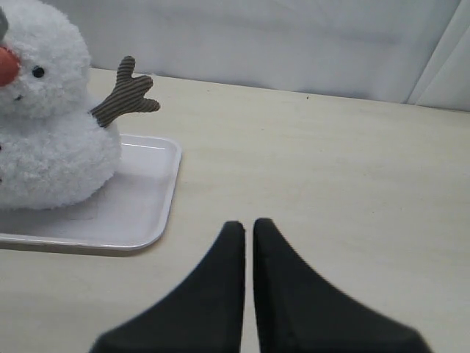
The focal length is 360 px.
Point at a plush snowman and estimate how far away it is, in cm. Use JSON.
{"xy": [48, 140], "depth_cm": 31.2}
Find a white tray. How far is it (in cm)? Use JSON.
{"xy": [143, 216], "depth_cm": 38.4}
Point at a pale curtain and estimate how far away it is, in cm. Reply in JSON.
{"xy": [294, 44], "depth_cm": 65.9}
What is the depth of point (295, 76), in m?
0.699
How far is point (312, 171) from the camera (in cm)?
49.4
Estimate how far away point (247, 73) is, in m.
0.695
